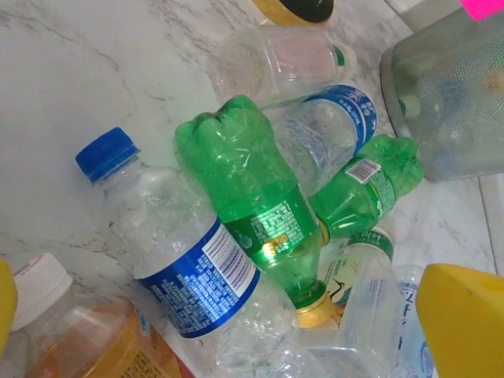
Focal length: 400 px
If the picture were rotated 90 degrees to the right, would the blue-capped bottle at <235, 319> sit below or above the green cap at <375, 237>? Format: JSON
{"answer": "above"}

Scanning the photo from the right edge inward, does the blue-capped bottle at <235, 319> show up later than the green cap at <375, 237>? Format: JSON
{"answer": "yes"}

